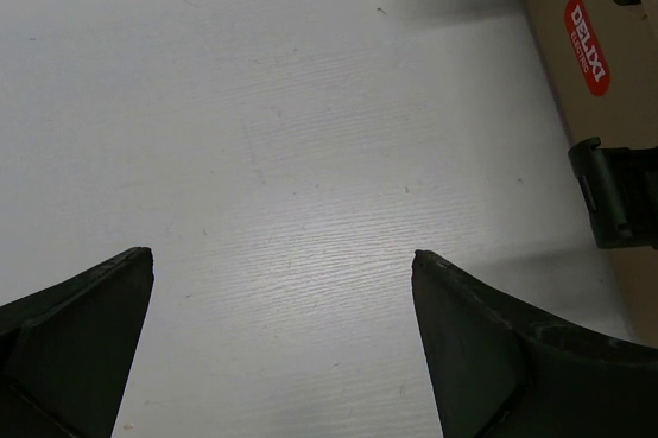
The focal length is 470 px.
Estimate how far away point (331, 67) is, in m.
0.416
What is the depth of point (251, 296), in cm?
35.7
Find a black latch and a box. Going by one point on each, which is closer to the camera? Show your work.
Black latch: pixel (633, 188), depth ≈ 21.5 cm
Box: pixel (609, 33), depth ≈ 28.9 cm
Compare the depths: 21.5 < 28.9
Closer: black latch
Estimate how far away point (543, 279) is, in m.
0.344
